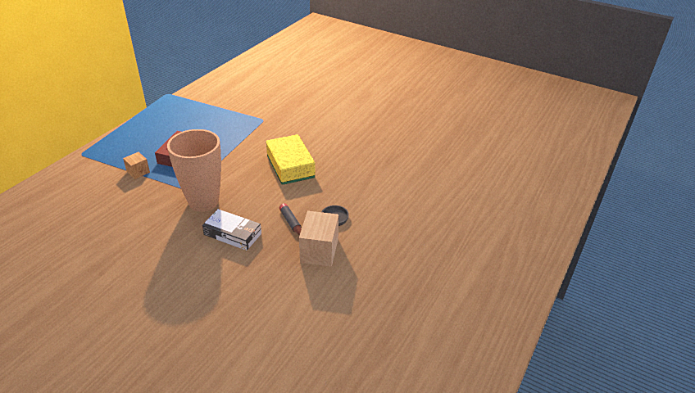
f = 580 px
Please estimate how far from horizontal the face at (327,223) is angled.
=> 0°
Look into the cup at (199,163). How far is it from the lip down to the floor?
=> 13.4 centimetres
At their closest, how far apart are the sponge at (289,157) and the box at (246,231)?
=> 14.3 centimetres
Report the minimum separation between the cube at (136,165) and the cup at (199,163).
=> 12.0 centimetres
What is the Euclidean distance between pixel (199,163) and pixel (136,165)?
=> 22.1 centimetres
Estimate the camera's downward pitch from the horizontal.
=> 39°
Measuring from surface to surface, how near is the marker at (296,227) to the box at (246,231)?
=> 5.2 centimetres
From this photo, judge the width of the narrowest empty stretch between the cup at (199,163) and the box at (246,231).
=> 2.8 centimetres
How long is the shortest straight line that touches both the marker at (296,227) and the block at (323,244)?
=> 0.6 centimetres
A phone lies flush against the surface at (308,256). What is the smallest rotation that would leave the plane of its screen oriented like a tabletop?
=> 90°
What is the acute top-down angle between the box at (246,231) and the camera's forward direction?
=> 66°
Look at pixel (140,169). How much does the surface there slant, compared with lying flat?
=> 90°
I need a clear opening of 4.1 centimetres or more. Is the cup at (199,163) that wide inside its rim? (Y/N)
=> Y
